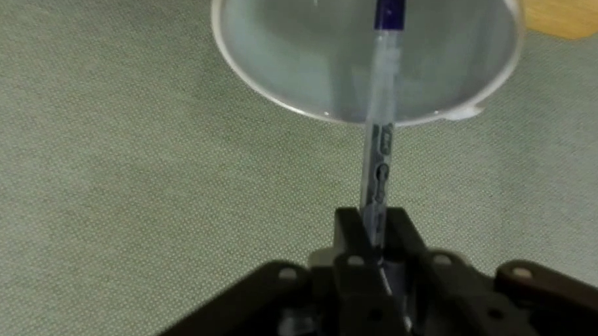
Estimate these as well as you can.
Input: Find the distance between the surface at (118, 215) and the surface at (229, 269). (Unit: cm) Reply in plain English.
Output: Going straight from the surface at (118, 215) to the surface at (229, 269) covers 7.8 cm.
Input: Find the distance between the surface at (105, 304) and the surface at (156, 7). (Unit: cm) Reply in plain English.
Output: Going straight from the surface at (105, 304) to the surface at (156, 7) covers 20.7 cm.
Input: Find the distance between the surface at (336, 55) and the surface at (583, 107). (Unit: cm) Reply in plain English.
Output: Going straight from the surface at (336, 55) to the surface at (583, 107) covers 31.8 cm.
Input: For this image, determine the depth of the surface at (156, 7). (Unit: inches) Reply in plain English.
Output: Relative to the camera, the surface at (156, 7) sits at a depth of 13.6 in.
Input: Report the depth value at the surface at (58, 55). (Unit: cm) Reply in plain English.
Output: Measured from the camera, the surface at (58, 55) is 31.8 cm away.
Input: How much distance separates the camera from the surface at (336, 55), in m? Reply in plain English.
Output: From the lens, the surface at (336, 55) is about 0.185 m away.
